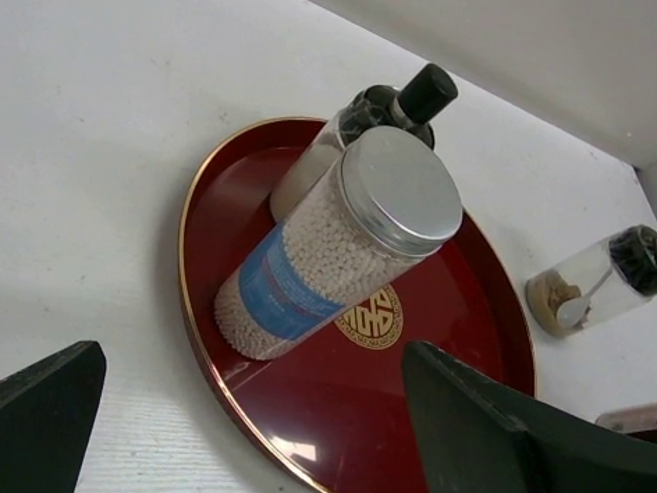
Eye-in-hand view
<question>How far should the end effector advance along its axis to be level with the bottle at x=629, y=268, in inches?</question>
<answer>8.2 in.</answer>
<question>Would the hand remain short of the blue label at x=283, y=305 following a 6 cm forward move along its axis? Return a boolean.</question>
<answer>True</answer>
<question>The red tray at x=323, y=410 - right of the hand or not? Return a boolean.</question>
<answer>True</answer>
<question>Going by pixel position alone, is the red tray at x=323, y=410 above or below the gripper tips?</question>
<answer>The red tray at x=323, y=410 appears below the gripper tips in the photo.</answer>
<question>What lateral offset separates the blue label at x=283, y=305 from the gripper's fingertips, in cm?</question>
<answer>Probably 1.2 cm to the right.</answer>
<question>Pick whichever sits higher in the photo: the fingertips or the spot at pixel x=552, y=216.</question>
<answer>The spot at pixel x=552, y=216 is higher in the photo.</answer>
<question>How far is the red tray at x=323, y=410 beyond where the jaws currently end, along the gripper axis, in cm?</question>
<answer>7.7 cm in the pointing direction.</answer>
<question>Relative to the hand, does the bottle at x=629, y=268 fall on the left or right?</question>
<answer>Right, no doubt.</answer>
